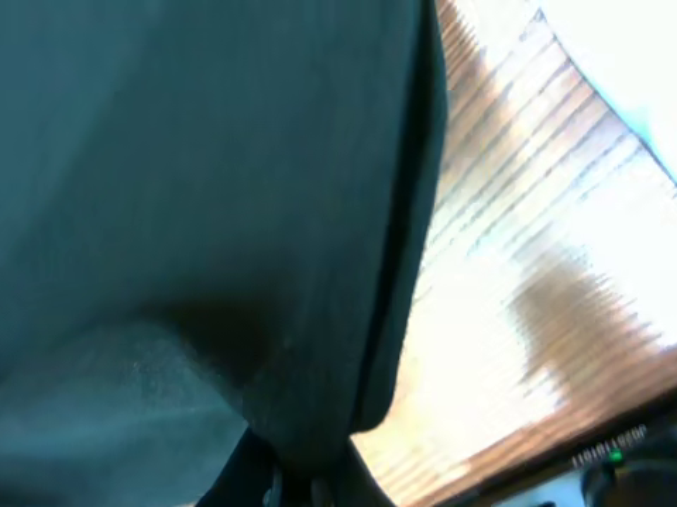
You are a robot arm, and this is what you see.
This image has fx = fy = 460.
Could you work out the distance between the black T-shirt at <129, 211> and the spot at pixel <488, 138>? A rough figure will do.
Close to 9 inches.
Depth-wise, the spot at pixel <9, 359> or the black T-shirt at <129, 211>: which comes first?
Looks like the black T-shirt at <129, 211>.
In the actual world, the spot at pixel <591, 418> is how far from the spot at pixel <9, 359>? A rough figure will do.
19 inches or so.
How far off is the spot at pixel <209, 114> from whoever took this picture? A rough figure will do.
I'd say 10 inches.
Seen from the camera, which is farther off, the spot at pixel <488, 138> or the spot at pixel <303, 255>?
Probably the spot at pixel <303, 255>.
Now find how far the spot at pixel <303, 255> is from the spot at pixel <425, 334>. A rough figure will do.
That's roughly 4 inches.
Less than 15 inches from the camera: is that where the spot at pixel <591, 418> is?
yes
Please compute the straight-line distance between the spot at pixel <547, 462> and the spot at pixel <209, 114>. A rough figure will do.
Roughly 11 inches.
